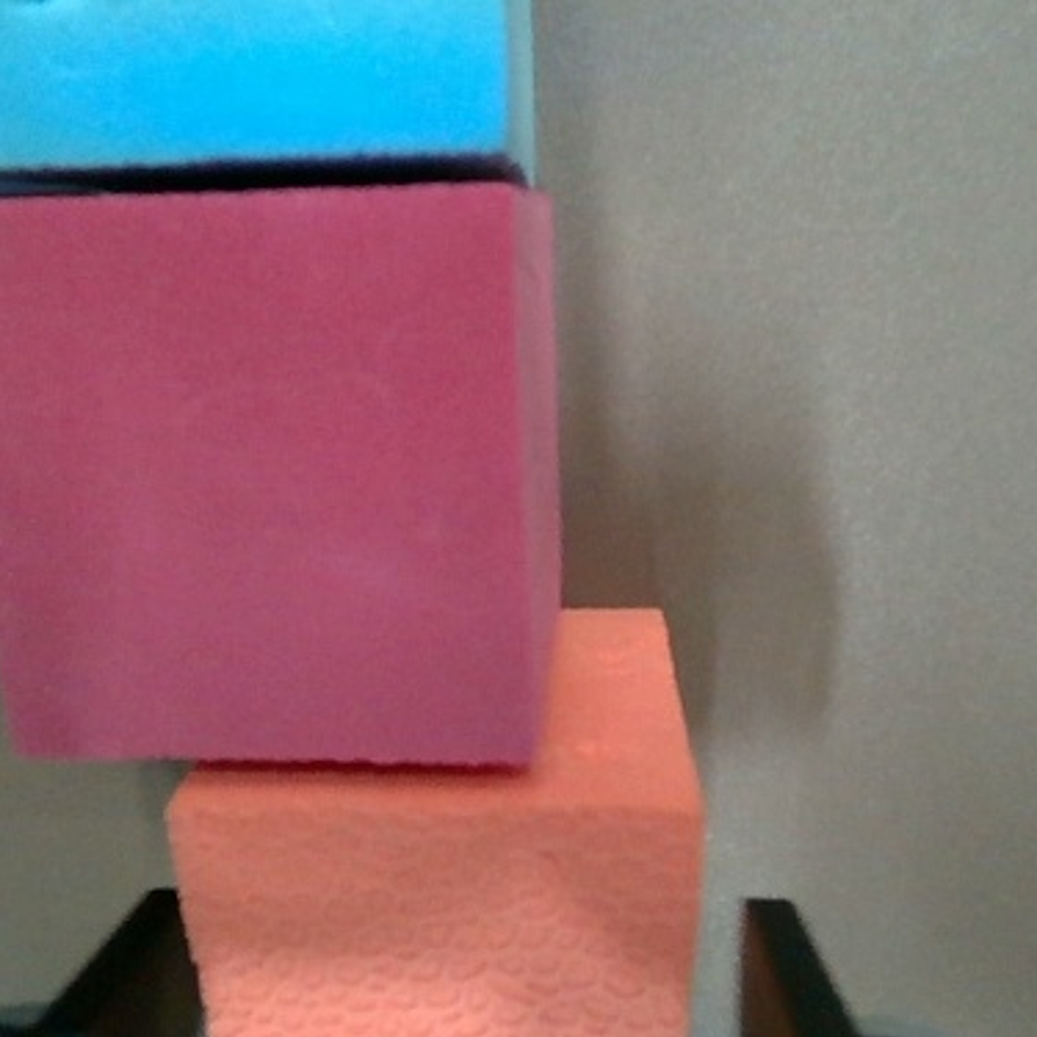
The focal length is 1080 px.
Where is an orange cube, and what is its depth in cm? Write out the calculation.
Pixel: (449, 936)
Opposite edges: (183, 912), (698, 912)
Size in the image = 698 - 183 = 515 px
Physical size ≈ 5.7 cm
Depth = focal length × physical size / size in the image = 1080 × 5.7 / 515 = 12.0 cm
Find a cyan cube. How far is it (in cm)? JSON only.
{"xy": [186, 12], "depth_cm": 9.5}
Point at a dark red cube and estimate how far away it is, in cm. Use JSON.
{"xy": [244, 457], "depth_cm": 10.4}
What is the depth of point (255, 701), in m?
0.111
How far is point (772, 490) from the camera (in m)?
0.164
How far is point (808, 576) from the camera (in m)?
0.168
